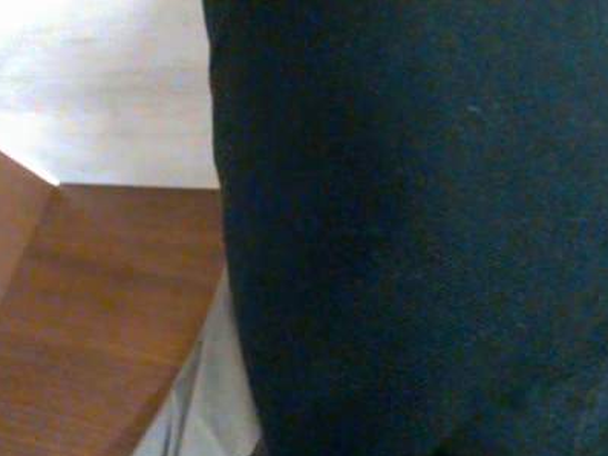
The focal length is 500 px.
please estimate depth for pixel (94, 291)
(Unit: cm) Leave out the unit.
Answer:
44.3
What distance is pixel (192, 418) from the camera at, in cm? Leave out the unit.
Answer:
30.9
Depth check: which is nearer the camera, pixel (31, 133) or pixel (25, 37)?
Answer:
pixel (25, 37)
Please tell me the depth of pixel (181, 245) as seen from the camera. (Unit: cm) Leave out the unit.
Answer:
43.0
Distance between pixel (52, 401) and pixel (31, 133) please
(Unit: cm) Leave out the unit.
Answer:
22.0
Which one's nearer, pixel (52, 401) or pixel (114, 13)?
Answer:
pixel (114, 13)
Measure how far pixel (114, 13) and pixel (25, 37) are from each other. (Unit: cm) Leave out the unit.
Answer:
7.7
